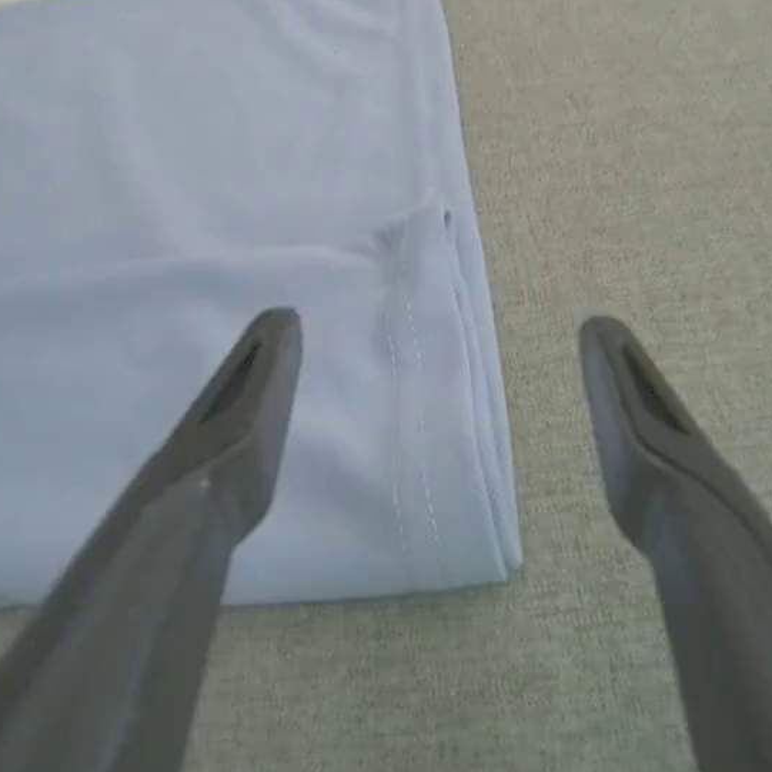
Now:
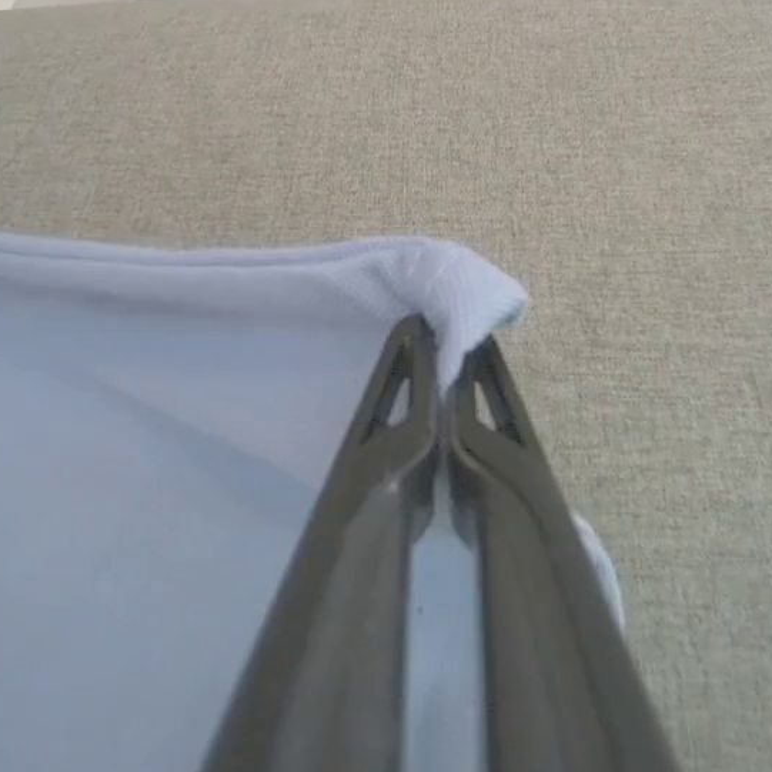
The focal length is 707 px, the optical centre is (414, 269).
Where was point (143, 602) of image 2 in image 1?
[115, 287]
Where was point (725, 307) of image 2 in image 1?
[549, 66]
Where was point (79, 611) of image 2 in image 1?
[65, 302]
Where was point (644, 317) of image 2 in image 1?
[489, 80]
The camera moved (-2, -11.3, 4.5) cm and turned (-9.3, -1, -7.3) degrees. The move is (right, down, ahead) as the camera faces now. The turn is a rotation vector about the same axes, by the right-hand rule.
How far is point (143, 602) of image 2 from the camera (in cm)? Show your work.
In image 1: (115, 287)
Lens distortion: small
With the camera's turn undone = (115, 287) rotated by (9.3, 1, 7.3) degrees = (133, 134)
Shift in y = 134 - 602 = -468 px
Pixels from centre = 134 - 269 = -135 px
Depth = (focal length * move down - pixels from centre * move ahead) / shift = (707 * (-11.3) - (-135) * 4.5) / (-468) = (-7989.1 - (-607.5)) / (-468) = -7381.6 / (-468) = 15.8 cm
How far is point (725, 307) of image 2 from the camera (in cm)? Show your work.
In image 1: (549, 66)
Lens distortion: small
With the camera's turn undone = (549, 66) rotated by (9.3, 1, 7.3) degrees = (604, -45)
Shift in y = -45 - 307 = -352 px
Pixels from centre = -45 - 269 = -314 px
Depth = (focal length * move down - pixels from centre * move ahead) / shift = (707 * (-11.3) - (-314) * 4.5) / (-352) = (-7989.1 - (-1413)) / (-352) = -6576.1 / (-352) = 18.7 cm
